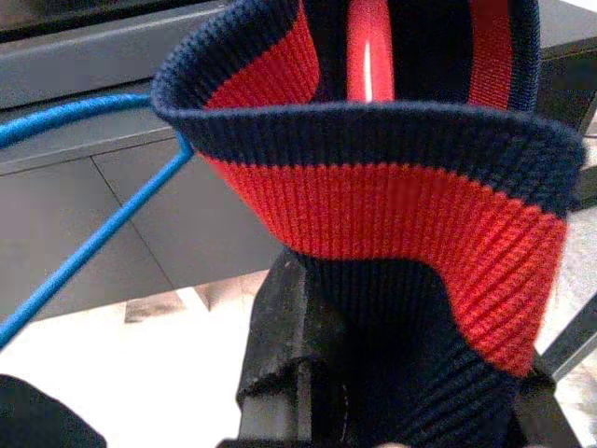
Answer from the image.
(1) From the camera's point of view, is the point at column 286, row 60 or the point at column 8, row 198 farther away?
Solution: The point at column 8, row 198 is deeper.
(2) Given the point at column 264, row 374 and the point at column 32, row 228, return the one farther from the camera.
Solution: My answer is the point at column 32, row 228.
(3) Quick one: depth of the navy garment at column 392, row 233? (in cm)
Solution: About 5.5 cm.
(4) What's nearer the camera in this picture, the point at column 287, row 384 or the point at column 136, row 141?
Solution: the point at column 287, row 384
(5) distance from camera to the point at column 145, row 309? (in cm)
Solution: That's 91.9 cm.
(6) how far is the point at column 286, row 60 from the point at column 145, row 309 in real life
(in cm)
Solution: About 96.7 cm, straight-line.
